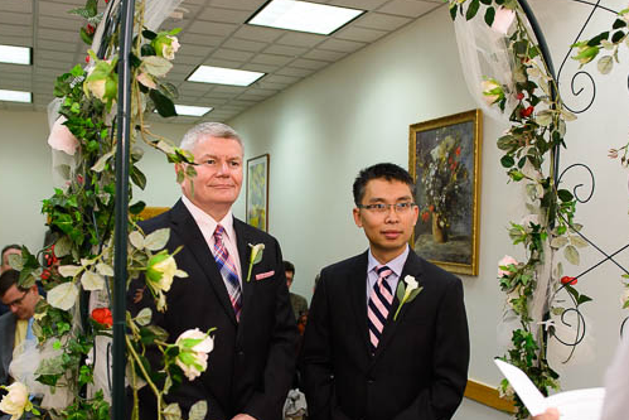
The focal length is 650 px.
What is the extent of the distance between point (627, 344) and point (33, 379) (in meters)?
1.33

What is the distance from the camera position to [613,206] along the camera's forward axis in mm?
3402

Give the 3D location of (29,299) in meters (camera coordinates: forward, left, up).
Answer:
(3.73, 1.63, -0.52)

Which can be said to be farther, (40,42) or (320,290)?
(40,42)

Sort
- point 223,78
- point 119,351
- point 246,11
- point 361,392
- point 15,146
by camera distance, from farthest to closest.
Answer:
1. point 15,146
2. point 223,78
3. point 246,11
4. point 361,392
5. point 119,351

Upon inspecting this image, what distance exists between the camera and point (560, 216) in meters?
2.24

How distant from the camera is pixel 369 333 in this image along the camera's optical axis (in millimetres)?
2286

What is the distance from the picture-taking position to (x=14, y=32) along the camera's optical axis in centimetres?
596

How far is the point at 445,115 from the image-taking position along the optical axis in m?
4.85

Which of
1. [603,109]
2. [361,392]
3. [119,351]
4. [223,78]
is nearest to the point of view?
[119,351]

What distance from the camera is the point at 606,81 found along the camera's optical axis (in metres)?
3.49

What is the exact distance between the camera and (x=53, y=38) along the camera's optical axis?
6.13 meters

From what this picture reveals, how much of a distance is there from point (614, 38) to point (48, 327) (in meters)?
1.73

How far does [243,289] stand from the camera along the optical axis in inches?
86.1

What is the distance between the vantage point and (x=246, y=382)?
216 centimetres

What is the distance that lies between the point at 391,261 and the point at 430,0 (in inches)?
120

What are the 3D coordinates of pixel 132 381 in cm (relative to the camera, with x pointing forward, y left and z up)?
(138, 39, -37)

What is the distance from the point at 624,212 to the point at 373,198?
5.56 feet

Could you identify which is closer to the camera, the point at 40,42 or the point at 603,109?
the point at 603,109

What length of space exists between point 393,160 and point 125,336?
4.46 metres

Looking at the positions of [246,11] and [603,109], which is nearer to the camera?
[603,109]

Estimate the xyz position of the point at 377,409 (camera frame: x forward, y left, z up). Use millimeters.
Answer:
(2217, -219, -692)

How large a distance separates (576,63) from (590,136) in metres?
0.43
